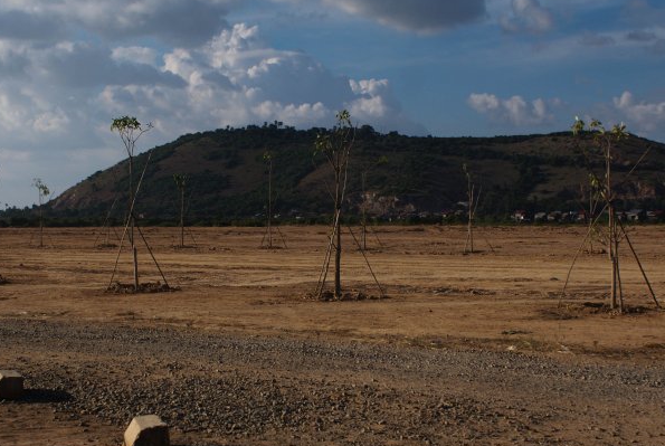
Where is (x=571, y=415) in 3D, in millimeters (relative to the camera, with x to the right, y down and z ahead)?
(2495, 2016, 8255)

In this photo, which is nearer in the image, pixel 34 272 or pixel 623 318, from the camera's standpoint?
pixel 623 318

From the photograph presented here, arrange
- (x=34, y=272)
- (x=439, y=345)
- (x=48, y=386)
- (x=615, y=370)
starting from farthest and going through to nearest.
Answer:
(x=34, y=272) > (x=439, y=345) > (x=615, y=370) > (x=48, y=386)

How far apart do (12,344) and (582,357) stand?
29.3 feet

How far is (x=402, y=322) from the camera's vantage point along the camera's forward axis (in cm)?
1550

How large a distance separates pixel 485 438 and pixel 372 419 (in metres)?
1.15

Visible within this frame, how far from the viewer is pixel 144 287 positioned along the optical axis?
70.2 feet

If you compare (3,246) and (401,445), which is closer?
(401,445)

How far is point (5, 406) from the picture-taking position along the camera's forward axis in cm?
821

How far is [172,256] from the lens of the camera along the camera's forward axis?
120 ft

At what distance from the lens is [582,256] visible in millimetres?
34354

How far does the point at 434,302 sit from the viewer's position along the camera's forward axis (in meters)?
19.0

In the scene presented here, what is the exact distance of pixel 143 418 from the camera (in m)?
6.67

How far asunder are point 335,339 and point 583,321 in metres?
5.44

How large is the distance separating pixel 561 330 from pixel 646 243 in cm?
3283

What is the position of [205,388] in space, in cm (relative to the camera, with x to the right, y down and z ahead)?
(-150, 195, 902)

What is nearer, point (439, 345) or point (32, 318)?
point (439, 345)

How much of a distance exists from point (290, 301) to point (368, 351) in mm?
7429

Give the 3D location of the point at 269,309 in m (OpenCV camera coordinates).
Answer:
(-1.44, 1.98, 17.73)

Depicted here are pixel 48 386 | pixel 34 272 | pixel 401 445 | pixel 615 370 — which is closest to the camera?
pixel 401 445

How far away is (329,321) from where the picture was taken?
1579 centimetres

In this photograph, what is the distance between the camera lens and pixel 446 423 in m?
7.81

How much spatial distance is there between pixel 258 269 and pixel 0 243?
1093 inches
